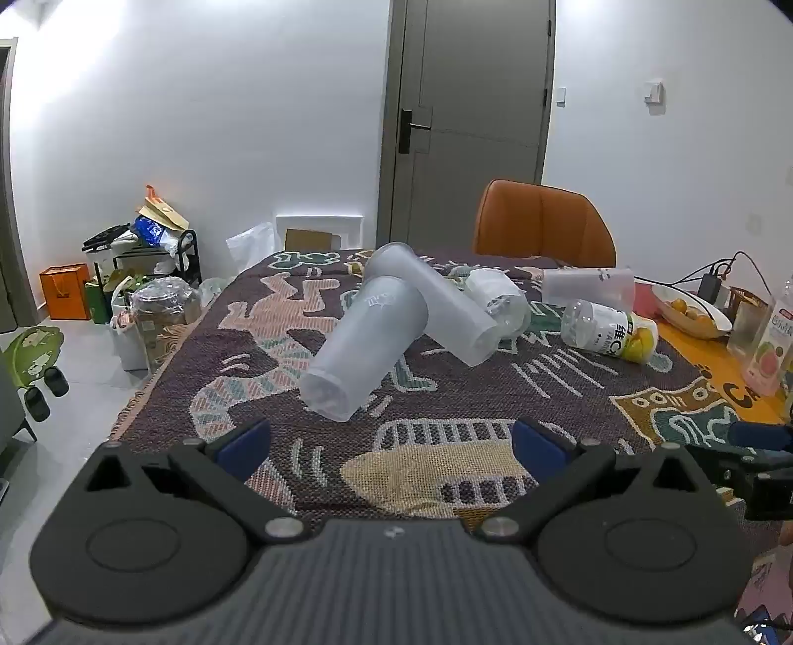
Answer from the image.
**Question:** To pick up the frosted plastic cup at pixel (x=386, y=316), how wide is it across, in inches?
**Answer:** 2.5

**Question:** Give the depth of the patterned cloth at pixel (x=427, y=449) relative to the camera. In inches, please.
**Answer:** 11.3

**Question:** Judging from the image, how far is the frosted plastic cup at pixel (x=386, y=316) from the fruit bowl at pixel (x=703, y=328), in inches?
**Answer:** 23.4

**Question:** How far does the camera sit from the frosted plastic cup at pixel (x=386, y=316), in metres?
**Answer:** 0.349

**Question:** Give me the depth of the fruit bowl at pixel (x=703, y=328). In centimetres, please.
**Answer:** 49.8

